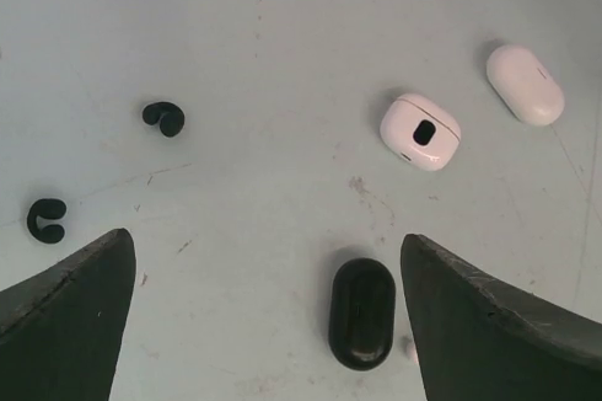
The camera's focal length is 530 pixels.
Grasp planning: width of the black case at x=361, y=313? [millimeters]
~39 millimeters.
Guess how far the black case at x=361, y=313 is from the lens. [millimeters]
~314 millimeters.
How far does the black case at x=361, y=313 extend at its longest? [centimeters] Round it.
~7 centimeters.
